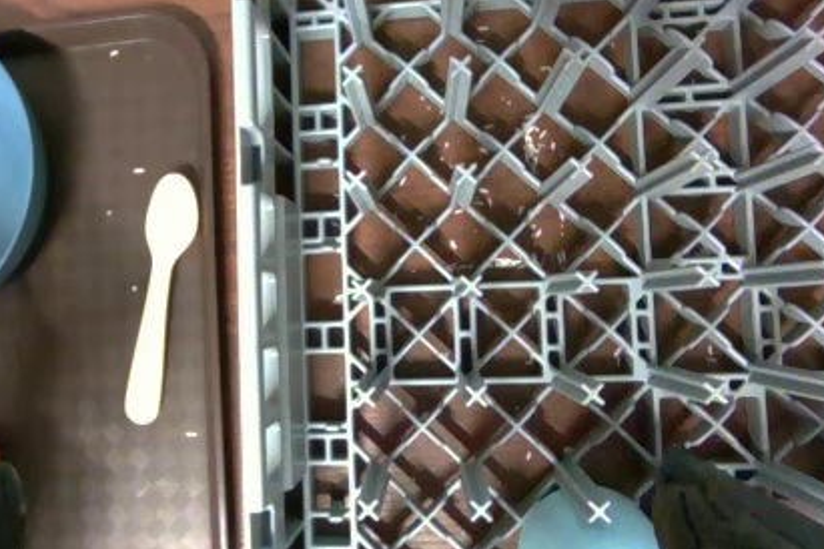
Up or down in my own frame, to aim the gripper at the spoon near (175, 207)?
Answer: Down.
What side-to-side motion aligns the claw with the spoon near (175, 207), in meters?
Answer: Left by 0.099 m.
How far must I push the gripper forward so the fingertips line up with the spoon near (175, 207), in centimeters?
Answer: 32.5 cm.
